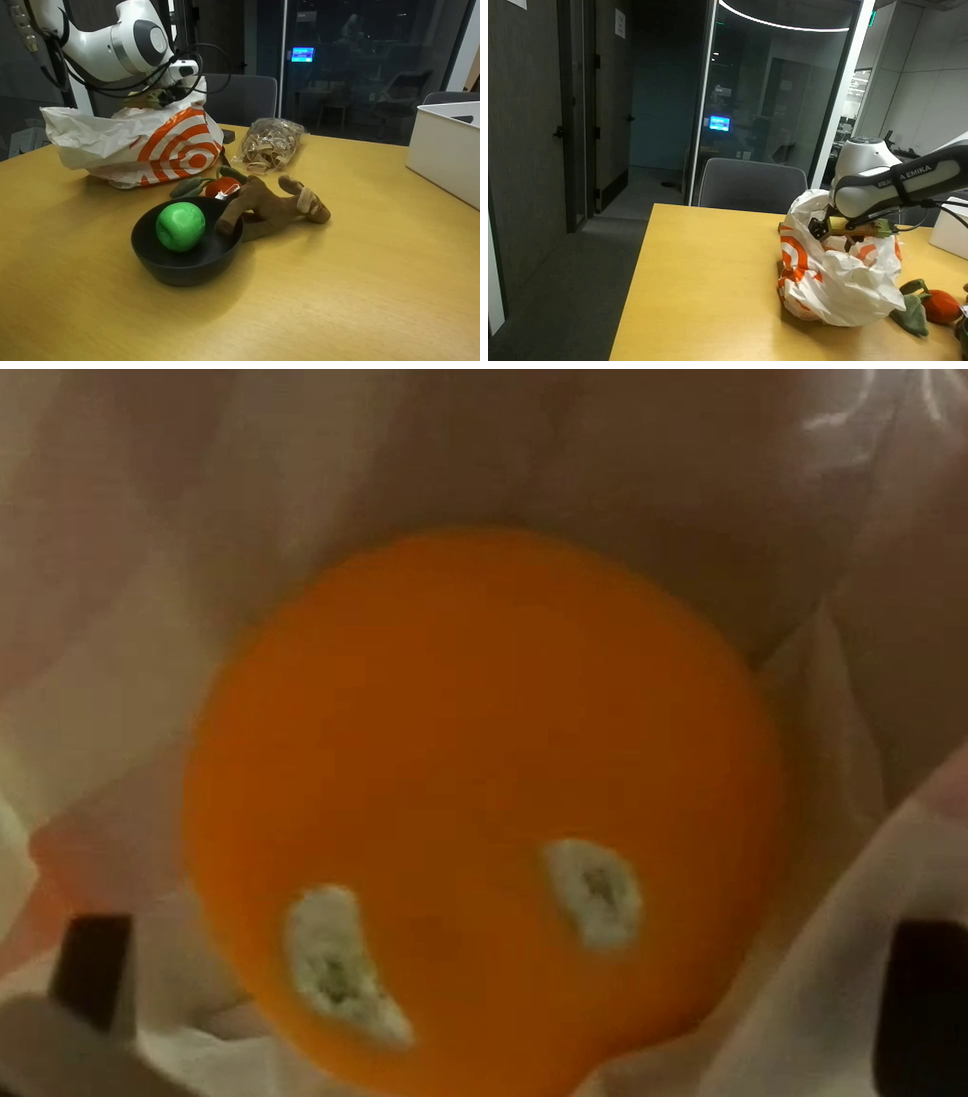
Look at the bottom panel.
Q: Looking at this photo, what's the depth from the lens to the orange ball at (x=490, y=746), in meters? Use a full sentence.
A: The distance between the lens and the orange ball at (x=490, y=746) is 0.170 m.
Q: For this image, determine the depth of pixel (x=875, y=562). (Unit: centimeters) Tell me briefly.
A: Looking through the camera, pixel (x=875, y=562) is about 19.7 cm away.
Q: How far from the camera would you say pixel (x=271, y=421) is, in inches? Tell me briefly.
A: Pixel (x=271, y=421) appears at a camera distance of 7.3 in.
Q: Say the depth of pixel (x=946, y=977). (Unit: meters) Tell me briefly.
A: Pixel (x=946, y=977) lies at roughly 0.157 m from the camera.
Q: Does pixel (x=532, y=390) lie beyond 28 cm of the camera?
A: Nope
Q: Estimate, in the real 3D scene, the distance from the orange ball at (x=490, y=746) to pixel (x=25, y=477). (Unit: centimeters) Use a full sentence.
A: Between the orange ball at (x=490, y=746) and pixel (x=25, y=477), the distance is 7.8 cm.
